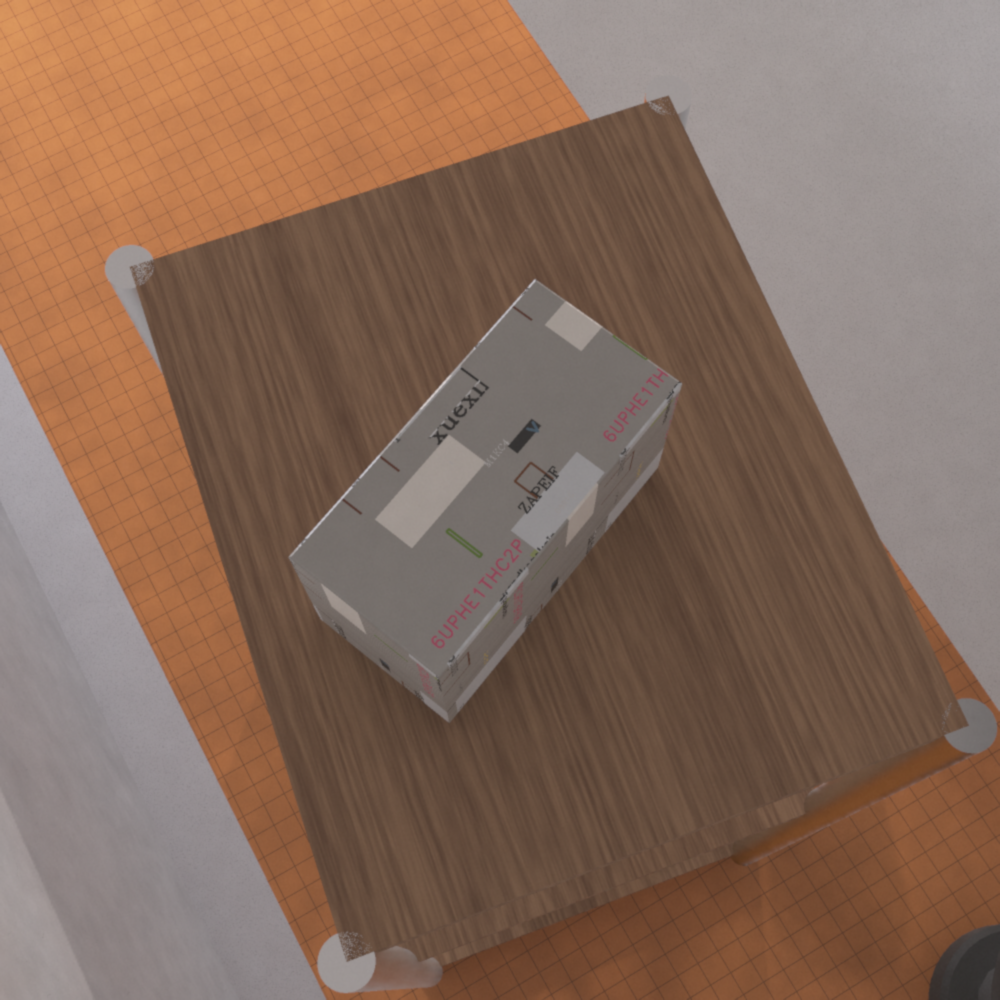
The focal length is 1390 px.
- please estimate depth for the box located at (488, 498)
Tell me briefly.
- Roughly 44.3 centimeters.
- Please tell me the depth of point (501, 531) as seen from the camera. Tell me briefly.
- 43.9 centimeters.
- What margin of depth does point (644, 883) have over point (718, 374)? Tell me briefly.
- Roughly 41.3 centimeters.
- How far back from the lens is point (225, 416)? Tell me briefly.
- Roughly 54.0 centimeters.
- please estimate depth for point (641, 35)
Tell me briefly.
- Estimated at 201.5 centimeters.
- Give me the range from the camera to point (2, 101). Tell me briefly.
- Its depth is about 118.7 centimeters.
